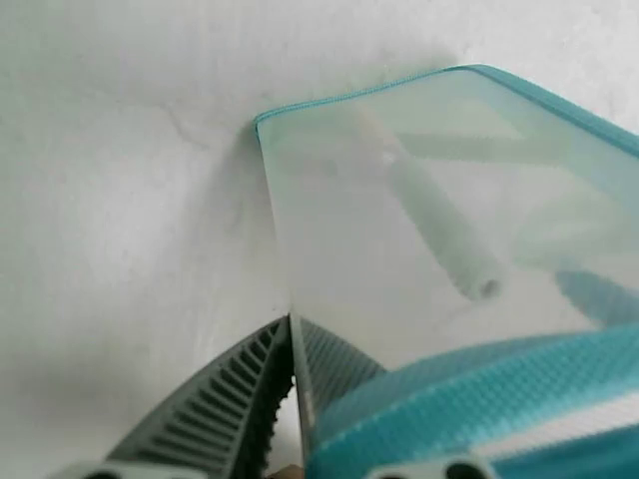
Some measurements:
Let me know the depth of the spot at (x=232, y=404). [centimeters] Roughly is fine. Roughly 10 centimeters.
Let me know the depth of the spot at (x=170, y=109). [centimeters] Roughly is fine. Roughly 24 centimeters.
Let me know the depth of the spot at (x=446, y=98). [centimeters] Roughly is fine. Roughly 22 centimeters.
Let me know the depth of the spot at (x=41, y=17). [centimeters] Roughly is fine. Roughly 23 centimeters.
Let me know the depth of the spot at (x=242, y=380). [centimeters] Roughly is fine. Roughly 10 centimeters.
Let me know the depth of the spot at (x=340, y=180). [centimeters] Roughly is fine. Roughly 22 centimeters.
